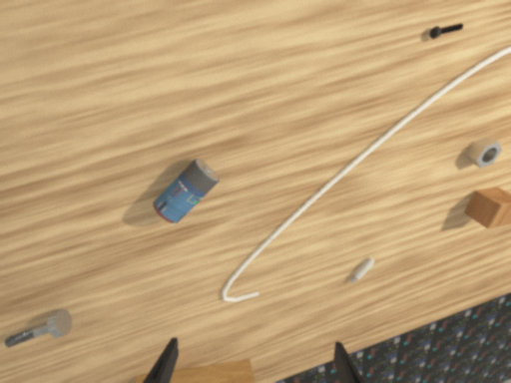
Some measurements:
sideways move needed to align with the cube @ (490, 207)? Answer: Compared with the fingertips, the cube @ (490, 207) sits off to the side by 10.2 in to the right.
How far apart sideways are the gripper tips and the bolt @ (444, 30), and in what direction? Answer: The lateral offset of the bolt @ (444, 30) from the gripper fingertips is 5.7 in to the right.
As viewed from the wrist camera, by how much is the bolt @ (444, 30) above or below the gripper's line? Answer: The vertical component of the bolt @ (444, 30)'s offset from the gripper axis, in the wrist image, is 6.7 in up.
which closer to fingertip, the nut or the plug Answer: Between the nut and the plug, the closer to the fingers is the plug.
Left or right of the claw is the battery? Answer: Relative to the gripper, the battery is on the left.
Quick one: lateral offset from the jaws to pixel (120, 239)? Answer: With respect to the gripper tips, the lateral displacement of pixel (120, 239) is 4.8 in to the left.
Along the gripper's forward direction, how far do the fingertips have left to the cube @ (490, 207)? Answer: The approach depth from the fingertips to the cube @ (490, 207) is about 7.7 in.
